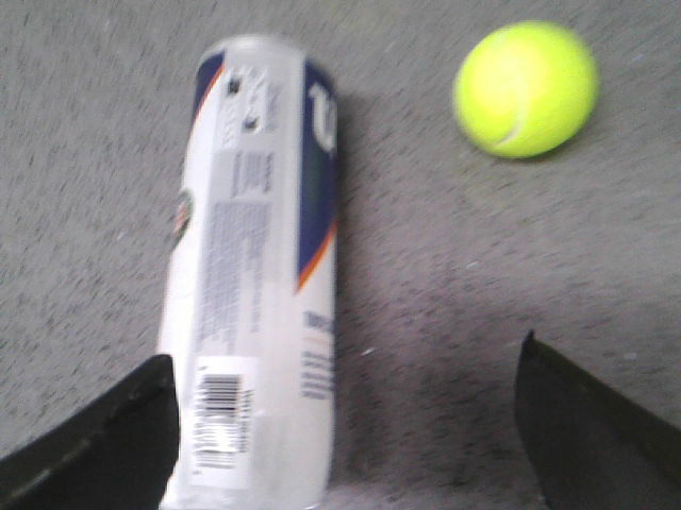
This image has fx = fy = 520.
| finger alignment to the ball | Right 0.08 metres, up 0.05 metres |
| the tennis can fingertip range | 0.10 metres |
| the ball ahead of fingertips along the tool axis | 0.16 metres |
